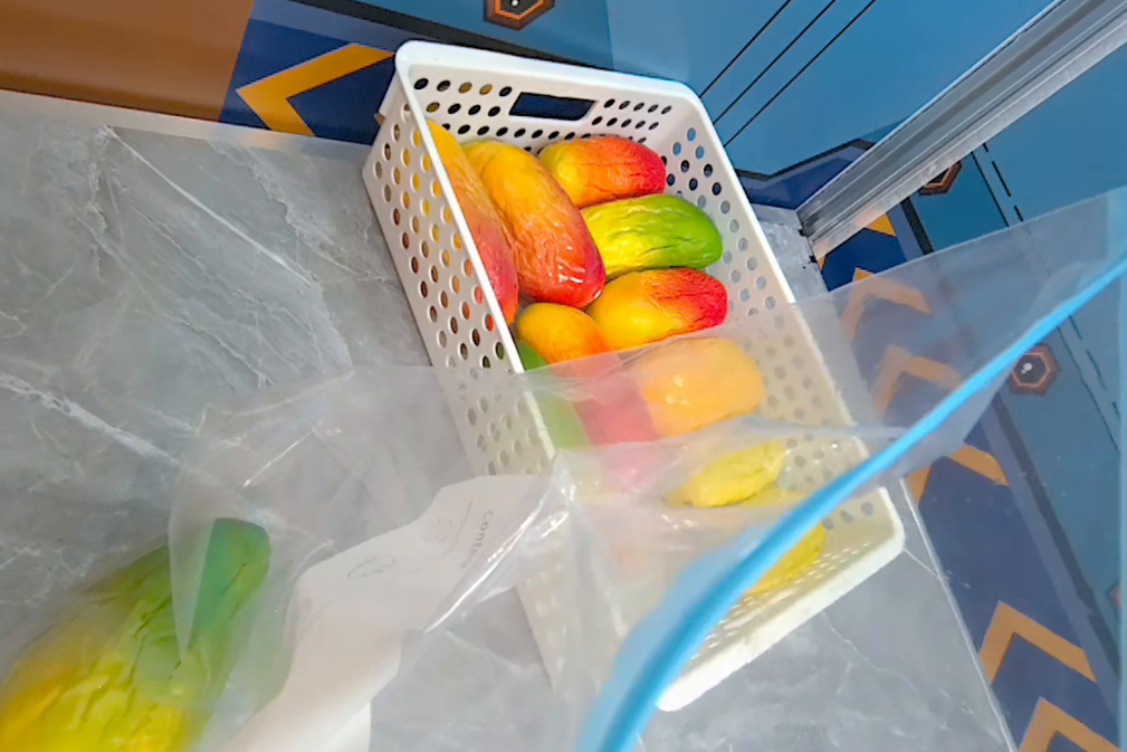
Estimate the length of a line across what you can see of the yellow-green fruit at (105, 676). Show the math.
Physical span ~ 6.4 cm
Opposite edges: (48, 631), (190, 745)
Apparent span = sqrt((190 - 48)**2 + (745 - 631)**2) = 182 px
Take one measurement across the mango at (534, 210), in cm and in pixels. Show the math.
Physical span ~ 10.4 cm
Opposite edges: (507, 144), (574, 306)
Apparent span = sqrt((574 - 507)**2 + (306 - 144)**2) = 175 px
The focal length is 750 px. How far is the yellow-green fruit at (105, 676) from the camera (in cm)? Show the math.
Depth = focal length * physical span / apparent span = 750 * 6.4 / 182 = 26.4 cm
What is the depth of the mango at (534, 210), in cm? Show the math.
Depth = focal length * physical span / apparent span = 750 * 10.4 / 175 = 44.6 cm
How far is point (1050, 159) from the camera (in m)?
0.637
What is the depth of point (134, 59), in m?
0.385
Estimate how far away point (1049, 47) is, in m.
0.605
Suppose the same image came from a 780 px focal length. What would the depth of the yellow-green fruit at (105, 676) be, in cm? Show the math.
Depth = focal length * physical span / apparent span = 780 * 6.4 / 182 = 27.4 cm
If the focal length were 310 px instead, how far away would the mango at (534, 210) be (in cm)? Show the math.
Depth = focal length * physical span / apparent span = 310 * 10.4 / 175 = 18.4 cm
